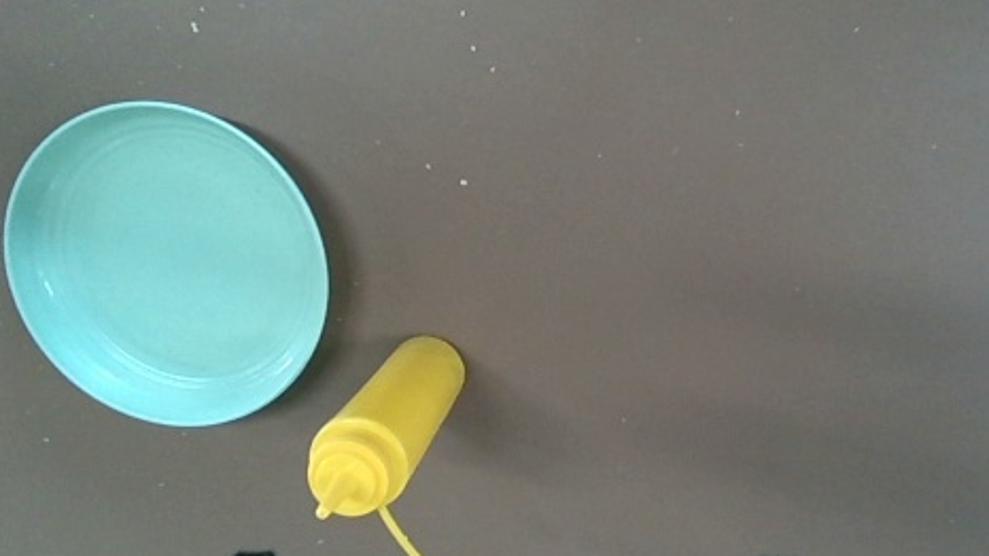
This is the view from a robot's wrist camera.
Tell me if the mint-green plate at pixel (166,268) would slide into a 20 inches opening without touching the sides. True or false?

True

distance the bottle at pixel (370,448) and the mint-green plate at pixel (166,268)
Give it in inches.

8.8 inches

Which is nearer to the camera, would you say: the bottle at pixel (370,448) or the mint-green plate at pixel (166,268)?

The bottle

